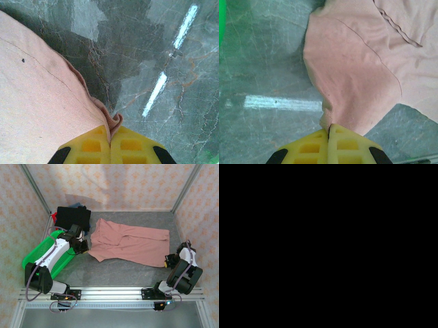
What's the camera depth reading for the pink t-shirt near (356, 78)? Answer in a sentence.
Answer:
It's about 9.3 in away.
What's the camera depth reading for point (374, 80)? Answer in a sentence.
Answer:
It's about 9.9 in away.
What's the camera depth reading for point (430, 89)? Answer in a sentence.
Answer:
It's about 12.9 in away.
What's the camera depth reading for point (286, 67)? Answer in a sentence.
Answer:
It's about 7.4 in away.
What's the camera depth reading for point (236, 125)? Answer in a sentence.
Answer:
It's about 7.4 in away.
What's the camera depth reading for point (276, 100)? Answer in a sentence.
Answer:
It's about 7.8 in away.
